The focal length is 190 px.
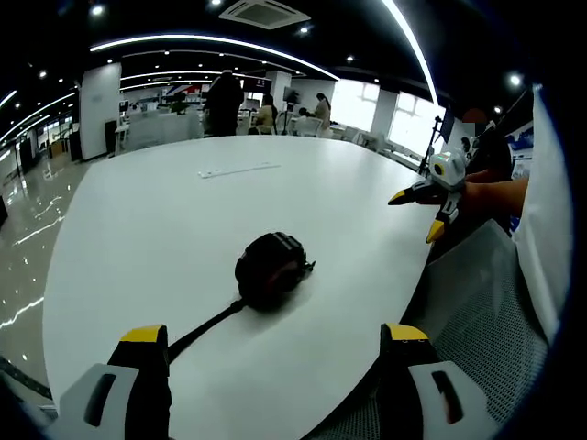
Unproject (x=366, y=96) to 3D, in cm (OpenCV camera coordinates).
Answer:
(258.5, -428.9, 455.6)

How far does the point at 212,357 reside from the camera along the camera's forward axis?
0.552 feet

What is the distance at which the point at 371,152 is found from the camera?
1.649 metres

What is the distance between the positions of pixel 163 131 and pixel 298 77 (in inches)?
297.44

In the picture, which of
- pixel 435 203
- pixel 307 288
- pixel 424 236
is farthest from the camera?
pixel 424 236

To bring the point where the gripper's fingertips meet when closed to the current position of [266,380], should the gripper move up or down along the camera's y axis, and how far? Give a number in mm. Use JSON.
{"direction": "down", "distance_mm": 94}

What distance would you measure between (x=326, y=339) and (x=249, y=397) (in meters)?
0.115

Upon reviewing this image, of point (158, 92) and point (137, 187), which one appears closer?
point (137, 187)

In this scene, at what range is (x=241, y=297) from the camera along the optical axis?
240mm

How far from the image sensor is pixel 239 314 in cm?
21.9

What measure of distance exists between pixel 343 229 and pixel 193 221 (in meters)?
0.313

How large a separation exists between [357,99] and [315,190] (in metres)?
6.391

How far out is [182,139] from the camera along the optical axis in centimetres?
94.8

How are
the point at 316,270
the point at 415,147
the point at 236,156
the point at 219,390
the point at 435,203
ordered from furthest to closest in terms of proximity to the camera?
the point at 415,147
the point at 236,156
the point at 435,203
the point at 316,270
the point at 219,390

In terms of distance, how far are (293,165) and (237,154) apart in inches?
9.44

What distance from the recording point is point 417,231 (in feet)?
1.587

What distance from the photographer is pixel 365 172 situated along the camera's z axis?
2.881 ft

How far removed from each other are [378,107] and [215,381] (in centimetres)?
654.6

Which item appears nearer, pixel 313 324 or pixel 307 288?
pixel 313 324

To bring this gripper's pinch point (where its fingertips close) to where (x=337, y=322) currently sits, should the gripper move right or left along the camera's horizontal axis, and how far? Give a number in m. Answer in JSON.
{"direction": "right", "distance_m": 0.066}

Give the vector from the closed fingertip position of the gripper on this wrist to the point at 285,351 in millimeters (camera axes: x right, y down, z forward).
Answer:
(-1, 74, 75)

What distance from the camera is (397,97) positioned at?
389.1 cm

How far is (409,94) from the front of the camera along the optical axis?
3.595m

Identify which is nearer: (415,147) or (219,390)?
(219,390)

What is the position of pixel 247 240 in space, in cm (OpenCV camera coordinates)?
(-6.3, 1.2, 33.1)

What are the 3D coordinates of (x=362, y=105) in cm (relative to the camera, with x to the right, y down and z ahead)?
(248.3, -402.4, 477.4)

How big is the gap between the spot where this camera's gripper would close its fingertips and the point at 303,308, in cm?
13.4
